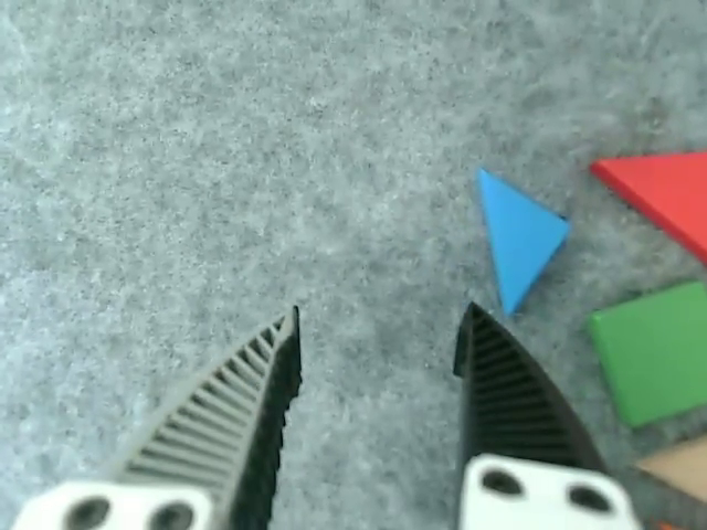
Seen from the camera, the spot at [243, 239] lies at a depth of 6.4 inches.
The camera is separated from the spot at [534, 295] by 6.1 inches.
The estimated depth of the spot at [521, 125] from the camera is 6.3 inches.
Going straight from the spot at [111, 409] to the spot at [243, 239] covers 2.7 inches.
The image puts the spot at [111, 409] at a depth of 6.3 inches.
The spot at [560, 83] has a depth from the camera of 6.4 inches.
